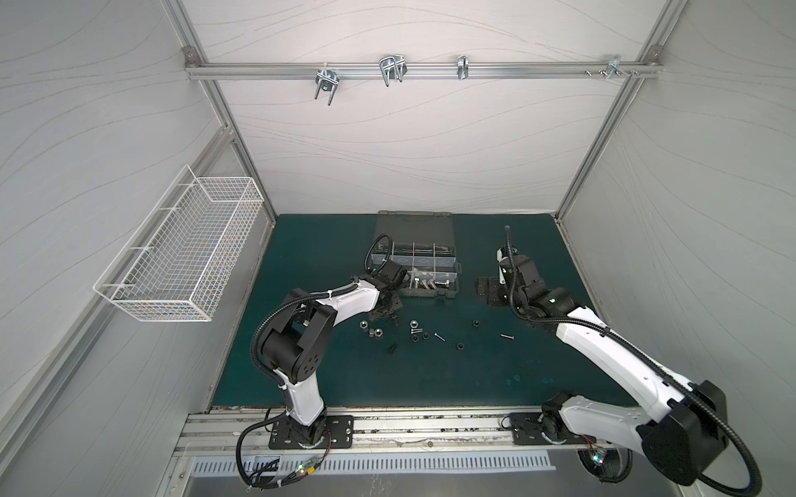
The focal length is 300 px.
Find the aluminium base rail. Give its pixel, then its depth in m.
(475, 433), 0.766 m
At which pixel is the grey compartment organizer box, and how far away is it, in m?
(425, 242), 1.099 m
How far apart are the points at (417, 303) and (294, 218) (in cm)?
62.8
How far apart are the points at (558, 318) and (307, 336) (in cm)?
42.9
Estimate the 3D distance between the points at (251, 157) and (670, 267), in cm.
129.6
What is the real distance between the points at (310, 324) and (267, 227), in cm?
84.4
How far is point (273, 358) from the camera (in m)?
0.492
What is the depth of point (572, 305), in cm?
55.2
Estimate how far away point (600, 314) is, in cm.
101.2
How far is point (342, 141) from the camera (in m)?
1.013
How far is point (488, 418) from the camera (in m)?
0.781
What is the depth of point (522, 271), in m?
0.602
